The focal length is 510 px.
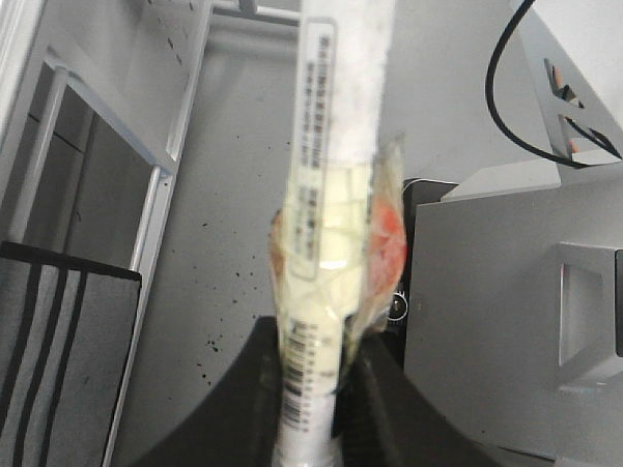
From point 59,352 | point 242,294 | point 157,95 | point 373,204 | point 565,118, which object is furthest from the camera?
point 242,294

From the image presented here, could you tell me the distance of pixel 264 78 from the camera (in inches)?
45.20

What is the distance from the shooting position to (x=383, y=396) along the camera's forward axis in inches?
3.27

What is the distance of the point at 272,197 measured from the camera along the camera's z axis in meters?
1.101

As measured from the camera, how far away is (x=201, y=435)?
0.071m

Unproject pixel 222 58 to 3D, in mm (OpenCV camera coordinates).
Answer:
(-203, -400, 1157)

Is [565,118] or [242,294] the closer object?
[565,118]

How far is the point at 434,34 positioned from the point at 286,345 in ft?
3.993

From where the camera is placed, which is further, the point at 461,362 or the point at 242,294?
the point at 242,294

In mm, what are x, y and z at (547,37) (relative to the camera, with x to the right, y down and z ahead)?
(193, -160, 414)

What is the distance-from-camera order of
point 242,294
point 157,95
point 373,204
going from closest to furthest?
point 373,204, point 157,95, point 242,294

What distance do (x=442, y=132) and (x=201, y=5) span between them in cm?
62.1

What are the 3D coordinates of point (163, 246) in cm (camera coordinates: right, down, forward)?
(-31.2, 2.8, 108.2)

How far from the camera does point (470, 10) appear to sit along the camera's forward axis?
1.190m

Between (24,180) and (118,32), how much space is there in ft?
0.600

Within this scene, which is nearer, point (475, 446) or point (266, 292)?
point (475, 446)

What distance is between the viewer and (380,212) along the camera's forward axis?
98mm

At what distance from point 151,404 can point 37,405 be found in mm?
646

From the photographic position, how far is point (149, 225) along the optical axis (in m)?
0.661

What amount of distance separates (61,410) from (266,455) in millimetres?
461

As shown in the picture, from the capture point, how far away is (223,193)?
1101mm

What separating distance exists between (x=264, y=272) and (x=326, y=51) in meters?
1.006

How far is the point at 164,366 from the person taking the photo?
1.040 m
